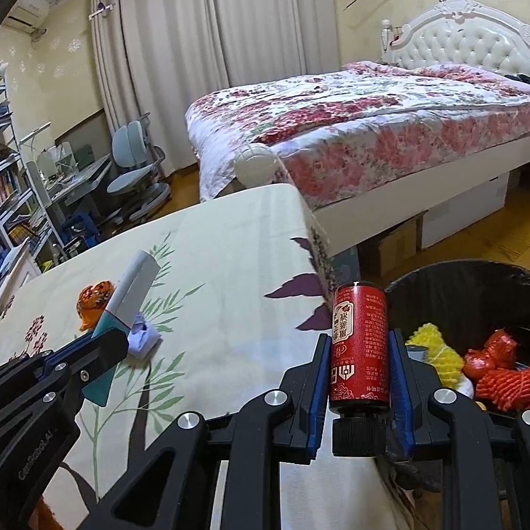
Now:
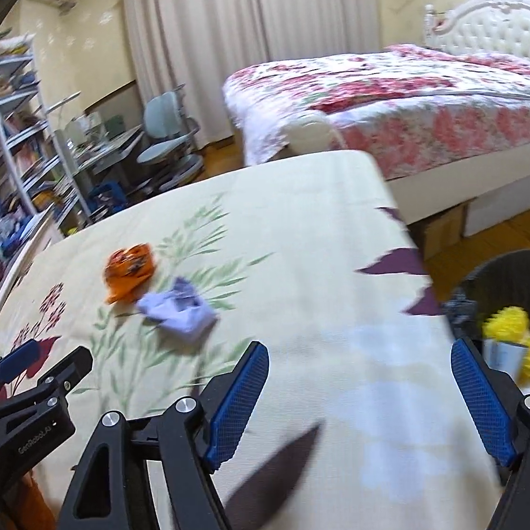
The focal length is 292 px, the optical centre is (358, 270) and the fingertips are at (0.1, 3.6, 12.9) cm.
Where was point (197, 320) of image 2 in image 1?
[144, 341]
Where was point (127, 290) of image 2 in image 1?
[95, 320]
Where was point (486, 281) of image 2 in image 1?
[403, 293]
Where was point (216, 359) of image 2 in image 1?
[159, 370]
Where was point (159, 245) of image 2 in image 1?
[119, 281]
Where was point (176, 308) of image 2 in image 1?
[131, 332]
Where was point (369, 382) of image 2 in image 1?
[265, 385]
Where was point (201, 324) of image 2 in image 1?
[147, 344]
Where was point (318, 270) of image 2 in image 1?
[237, 297]
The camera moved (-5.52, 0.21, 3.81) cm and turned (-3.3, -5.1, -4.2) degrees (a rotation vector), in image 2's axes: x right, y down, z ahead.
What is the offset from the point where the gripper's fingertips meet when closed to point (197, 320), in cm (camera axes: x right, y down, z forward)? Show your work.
Match in image 1: (144, 341)
Lens distortion: too large to triangulate
Estimated depth ≈ 15.9 cm
Right of the camera ≈ -10.0 cm
Down from the camera ≈ 3.1 cm
From the fingertips = (right, down, depth) − fingertips = (-10.0, 3.1, 15.9) − (0.1, 3.6, 12.9) = (-10.1, -0.5, 3.0) cm
Would closing now pinch that exact spot? no
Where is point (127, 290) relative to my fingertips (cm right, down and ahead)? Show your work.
Match in image 1: (95, 320)
Lens distortion: too large to triangulate
Estimated depth ≈ 18.6 cm
Right of the camera ≈ -19.3 cm
Down from the camera ≈ 1.7 cm
From the fingertips = (right, down, depth) − fingertips = (-19.3, 1.7, 18.6) − (0.1, 3.6, 12.9) = (-19.4, -1.9, 5.7) cm
Would closing now pinch that exact spot? no
